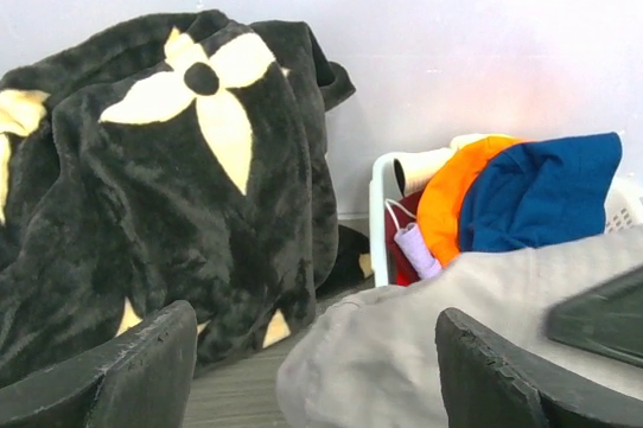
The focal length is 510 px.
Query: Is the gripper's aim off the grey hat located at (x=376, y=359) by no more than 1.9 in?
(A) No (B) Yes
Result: (A)
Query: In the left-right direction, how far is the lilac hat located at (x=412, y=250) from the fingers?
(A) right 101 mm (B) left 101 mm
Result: (A)
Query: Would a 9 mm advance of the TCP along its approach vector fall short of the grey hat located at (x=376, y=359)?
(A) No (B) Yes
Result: (B)
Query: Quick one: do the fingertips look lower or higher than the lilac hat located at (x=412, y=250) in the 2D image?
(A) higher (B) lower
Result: (B)
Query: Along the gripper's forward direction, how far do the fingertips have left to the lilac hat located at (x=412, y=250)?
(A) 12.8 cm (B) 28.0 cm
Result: (B)
